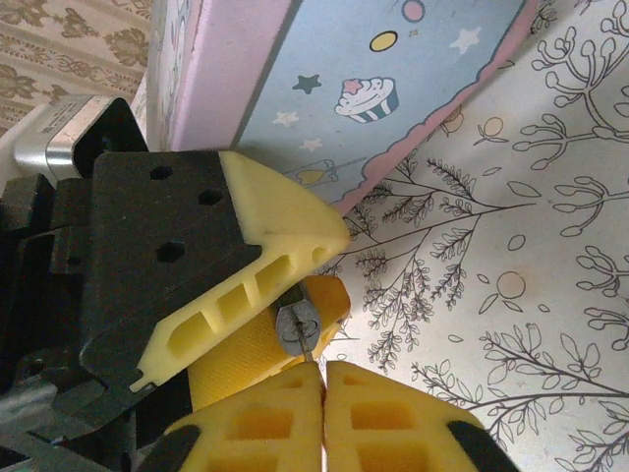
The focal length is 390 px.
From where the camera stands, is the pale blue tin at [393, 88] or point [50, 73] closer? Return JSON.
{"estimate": "pale blue tin at [393, 88]"}
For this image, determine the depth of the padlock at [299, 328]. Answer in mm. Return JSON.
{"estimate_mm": 107}
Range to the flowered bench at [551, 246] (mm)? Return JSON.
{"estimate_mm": 115}
